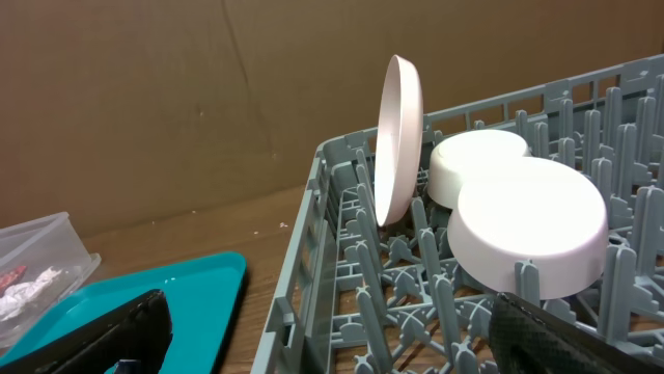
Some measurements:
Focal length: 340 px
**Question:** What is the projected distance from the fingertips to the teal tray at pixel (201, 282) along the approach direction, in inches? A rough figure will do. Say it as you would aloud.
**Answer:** Eleven inches.

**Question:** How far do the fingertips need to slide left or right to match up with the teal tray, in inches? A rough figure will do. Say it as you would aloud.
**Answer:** Seven inches to the left.

